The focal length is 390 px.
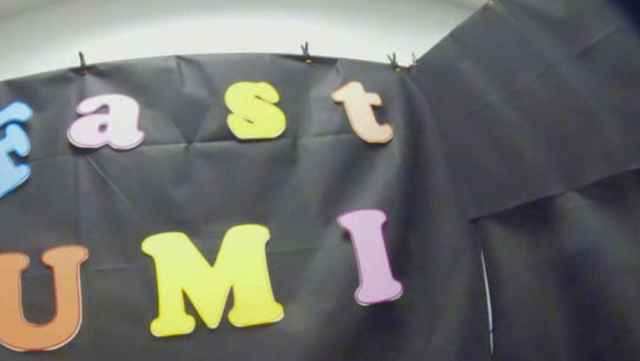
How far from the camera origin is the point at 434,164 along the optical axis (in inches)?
54.23

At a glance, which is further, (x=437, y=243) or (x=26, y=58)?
(x=26, y=58)

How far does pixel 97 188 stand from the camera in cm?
97.0

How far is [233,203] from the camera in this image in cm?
108.6

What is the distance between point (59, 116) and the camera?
104.0 centimetres

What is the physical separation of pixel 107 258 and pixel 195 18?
4.892ft

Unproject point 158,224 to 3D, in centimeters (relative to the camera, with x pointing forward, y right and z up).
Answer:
(98.7, -44.0, -13.2)

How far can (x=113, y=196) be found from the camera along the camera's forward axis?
3.203 feet

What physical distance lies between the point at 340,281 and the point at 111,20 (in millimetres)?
1790

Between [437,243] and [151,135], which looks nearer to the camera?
[151,135]

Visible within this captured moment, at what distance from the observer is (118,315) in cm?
83.5

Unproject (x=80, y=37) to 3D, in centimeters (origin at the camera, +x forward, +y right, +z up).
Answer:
(159.1, -105.3, 93.2)

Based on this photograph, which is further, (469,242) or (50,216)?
(469,242)

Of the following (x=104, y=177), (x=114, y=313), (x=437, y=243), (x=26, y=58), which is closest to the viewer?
(x=114, y=313)

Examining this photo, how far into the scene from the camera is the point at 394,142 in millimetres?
1361

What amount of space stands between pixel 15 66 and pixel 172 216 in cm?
137.3

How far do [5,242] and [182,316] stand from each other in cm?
58.0

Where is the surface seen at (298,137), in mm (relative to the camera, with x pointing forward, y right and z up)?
(1262, -61, 159)

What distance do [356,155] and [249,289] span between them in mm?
613

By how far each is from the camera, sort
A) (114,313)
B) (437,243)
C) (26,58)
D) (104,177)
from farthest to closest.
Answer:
(26,58), (437,243), (104,177), (114,313)

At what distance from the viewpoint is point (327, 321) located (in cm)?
101.2

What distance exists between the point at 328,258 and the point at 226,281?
302mm

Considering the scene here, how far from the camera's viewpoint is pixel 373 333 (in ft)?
3.47
